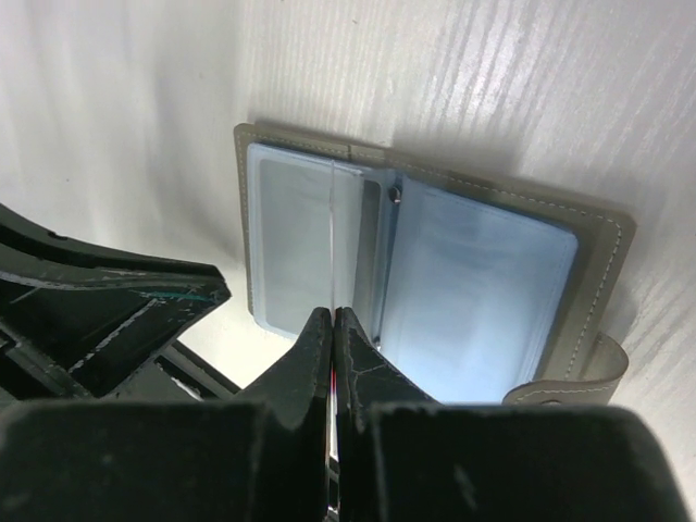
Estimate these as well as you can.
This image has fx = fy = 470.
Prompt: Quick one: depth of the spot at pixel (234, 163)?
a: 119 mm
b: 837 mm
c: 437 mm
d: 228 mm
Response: d

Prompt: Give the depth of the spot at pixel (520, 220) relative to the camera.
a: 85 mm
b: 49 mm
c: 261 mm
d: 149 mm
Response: d

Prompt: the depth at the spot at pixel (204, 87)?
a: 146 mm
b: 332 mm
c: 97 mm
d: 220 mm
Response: d

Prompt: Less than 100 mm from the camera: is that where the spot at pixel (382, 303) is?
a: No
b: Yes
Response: a

